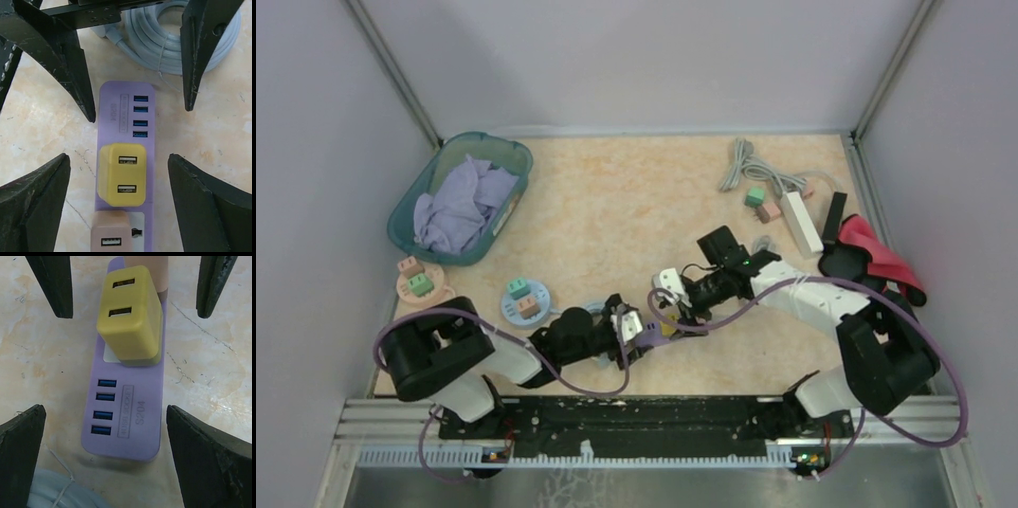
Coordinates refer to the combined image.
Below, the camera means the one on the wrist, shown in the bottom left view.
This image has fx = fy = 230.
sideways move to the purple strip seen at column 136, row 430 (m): right: 0.02
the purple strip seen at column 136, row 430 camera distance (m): 0.14
